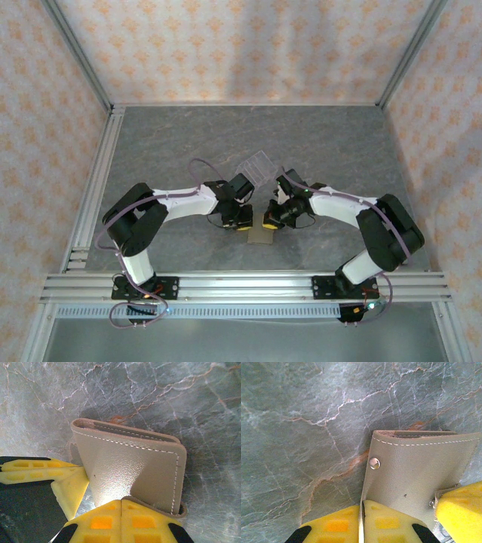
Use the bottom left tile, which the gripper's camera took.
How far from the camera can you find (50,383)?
0.111m

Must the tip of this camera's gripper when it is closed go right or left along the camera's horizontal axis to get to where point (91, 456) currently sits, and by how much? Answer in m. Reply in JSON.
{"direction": "left", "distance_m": 0.022}

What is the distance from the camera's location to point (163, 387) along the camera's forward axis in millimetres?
66

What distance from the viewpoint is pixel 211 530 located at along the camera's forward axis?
0.302 feet

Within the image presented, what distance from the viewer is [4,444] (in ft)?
0.954

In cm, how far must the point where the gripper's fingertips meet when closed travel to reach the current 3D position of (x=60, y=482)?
4.4

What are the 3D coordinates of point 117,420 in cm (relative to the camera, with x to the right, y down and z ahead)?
(-0.3, -1.9, 9.2)

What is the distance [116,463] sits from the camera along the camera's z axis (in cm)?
8.9

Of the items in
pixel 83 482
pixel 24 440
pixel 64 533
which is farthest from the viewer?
pixel 24 440

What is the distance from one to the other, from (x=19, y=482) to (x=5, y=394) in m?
0.135

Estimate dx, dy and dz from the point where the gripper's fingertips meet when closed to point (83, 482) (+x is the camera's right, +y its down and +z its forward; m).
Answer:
(-0.031, -0.010, 0.025)

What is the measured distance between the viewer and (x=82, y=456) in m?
0.109

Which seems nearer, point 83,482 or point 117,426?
point 117,426

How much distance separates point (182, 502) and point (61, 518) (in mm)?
82

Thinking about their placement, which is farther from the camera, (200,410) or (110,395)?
(110,395)

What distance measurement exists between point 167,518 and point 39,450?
0.185 m

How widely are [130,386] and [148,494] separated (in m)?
0.060

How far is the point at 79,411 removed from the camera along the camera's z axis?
108 mm

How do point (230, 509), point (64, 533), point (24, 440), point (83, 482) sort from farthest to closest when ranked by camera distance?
1. point (24, 440)
2. point (83, 482)
3. point (230, 509)
4. point (64, 533)

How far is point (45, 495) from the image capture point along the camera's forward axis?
9.2 cm

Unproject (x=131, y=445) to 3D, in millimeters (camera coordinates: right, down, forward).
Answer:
(5, -3, 76)

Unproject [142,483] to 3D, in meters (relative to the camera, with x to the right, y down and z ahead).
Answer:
(0.012, 0.018, 0.084)

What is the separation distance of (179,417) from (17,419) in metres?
0.199

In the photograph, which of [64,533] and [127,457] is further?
[127,457]

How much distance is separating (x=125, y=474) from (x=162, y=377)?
0.055 m

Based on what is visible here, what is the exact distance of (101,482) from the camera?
4.37 inches

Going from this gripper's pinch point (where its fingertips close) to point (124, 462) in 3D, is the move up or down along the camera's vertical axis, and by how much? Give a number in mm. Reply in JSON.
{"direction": "up", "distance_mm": 29}
